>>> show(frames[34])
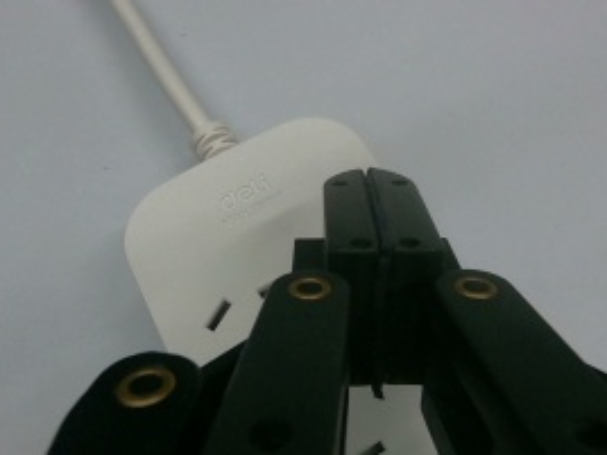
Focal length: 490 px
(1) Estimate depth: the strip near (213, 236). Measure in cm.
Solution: 12.6 centimeters
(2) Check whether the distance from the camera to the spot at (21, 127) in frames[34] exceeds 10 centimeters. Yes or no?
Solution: yes
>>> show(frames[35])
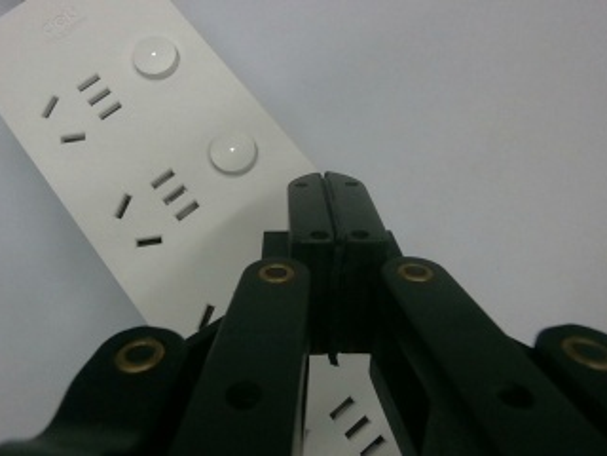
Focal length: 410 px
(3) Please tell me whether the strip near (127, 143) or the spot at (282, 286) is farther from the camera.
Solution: the strip near (127, 143)
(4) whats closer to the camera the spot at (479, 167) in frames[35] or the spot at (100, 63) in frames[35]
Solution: the spot at (100, 63) in frames[35]
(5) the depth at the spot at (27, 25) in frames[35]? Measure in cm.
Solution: 13.7 centimeters
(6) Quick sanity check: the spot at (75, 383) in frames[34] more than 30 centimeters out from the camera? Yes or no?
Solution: no
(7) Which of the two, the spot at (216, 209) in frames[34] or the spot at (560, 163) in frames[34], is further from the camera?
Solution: the spot at (560, 163) in frames[34]
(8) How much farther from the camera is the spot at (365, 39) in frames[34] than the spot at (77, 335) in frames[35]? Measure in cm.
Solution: 4.2 centimeters
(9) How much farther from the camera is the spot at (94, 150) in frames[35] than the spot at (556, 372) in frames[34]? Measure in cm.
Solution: 7.4 centimeters
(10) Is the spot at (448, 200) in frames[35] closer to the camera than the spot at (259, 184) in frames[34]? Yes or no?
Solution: no
